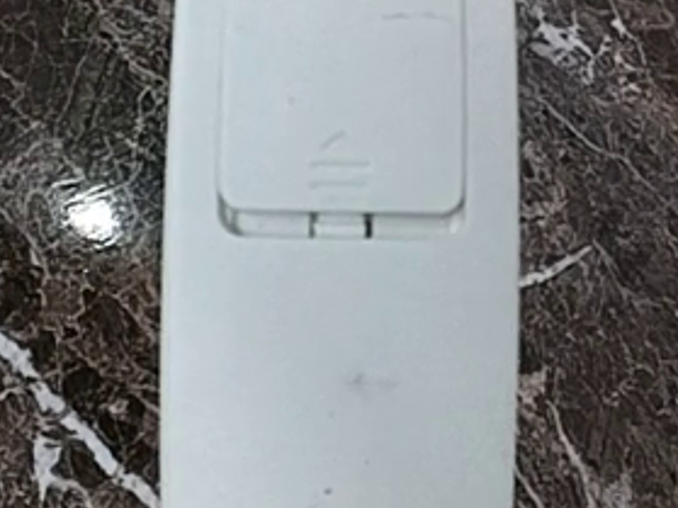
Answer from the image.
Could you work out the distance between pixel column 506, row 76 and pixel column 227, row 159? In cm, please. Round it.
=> Estimated: 3 cm.
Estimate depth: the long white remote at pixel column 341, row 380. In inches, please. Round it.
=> The depth is 3 in.
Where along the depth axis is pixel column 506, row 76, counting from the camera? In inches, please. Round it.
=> Looks like 3 in.
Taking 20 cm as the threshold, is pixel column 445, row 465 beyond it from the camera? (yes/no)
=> no
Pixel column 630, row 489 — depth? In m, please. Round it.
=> It's 0.28 m away.
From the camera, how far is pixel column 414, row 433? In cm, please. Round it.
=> Maybe 8 cm.
